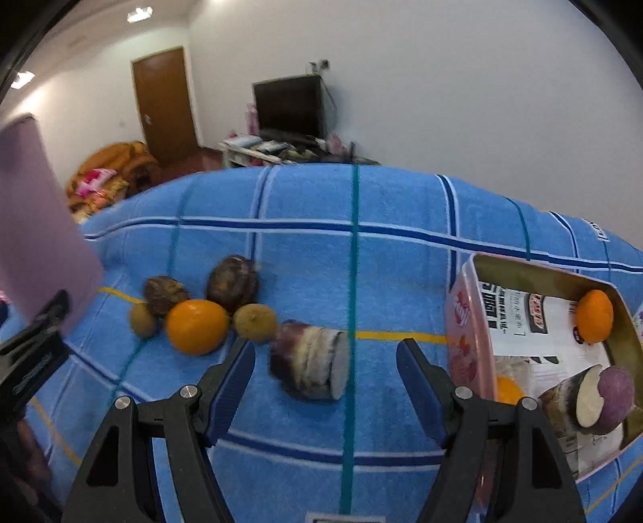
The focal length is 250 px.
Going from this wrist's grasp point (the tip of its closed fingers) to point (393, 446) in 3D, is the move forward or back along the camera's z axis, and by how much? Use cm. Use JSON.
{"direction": "back", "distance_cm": 2.6}

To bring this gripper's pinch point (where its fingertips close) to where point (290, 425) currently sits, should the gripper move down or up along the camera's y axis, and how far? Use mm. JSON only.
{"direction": "down", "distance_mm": 43}

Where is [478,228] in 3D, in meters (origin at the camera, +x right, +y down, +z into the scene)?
(0.126, -0.039, 0.169)

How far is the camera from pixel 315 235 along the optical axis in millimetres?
183

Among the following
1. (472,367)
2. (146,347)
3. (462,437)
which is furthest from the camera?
(146,347)

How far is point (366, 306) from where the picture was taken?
16.8 centimetres

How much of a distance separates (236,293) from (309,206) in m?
0.086

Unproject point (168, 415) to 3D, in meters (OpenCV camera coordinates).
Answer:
(-0.048, 0.043, 0.057)

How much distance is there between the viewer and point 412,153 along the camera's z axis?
1.148 metres

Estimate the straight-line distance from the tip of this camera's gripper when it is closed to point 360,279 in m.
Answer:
0.065

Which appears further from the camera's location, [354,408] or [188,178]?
[188,178]

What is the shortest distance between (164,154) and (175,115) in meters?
0.687

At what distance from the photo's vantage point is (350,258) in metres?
0.179

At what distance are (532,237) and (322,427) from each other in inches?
8.91

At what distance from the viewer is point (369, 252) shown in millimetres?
178

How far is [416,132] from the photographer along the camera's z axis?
3.475 ft

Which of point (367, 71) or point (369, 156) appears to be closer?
point (367, 71)

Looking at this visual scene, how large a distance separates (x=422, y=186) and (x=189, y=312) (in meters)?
0.195

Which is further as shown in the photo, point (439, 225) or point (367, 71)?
point (367, 71)

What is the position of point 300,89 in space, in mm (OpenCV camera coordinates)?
(-145, -1213, 1254)

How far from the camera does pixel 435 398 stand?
0.230 ft

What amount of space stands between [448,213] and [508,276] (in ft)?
0.225

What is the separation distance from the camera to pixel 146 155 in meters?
2.320

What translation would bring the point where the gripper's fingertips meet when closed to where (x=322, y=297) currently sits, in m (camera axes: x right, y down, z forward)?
(-0.002, -0.022, 0.044)

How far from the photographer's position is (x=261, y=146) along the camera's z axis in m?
1.646

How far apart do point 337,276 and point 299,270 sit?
2.9cm

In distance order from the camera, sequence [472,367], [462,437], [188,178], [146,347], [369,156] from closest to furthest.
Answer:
[462,437], [472,367], [146,347], [188,178], [369,156]
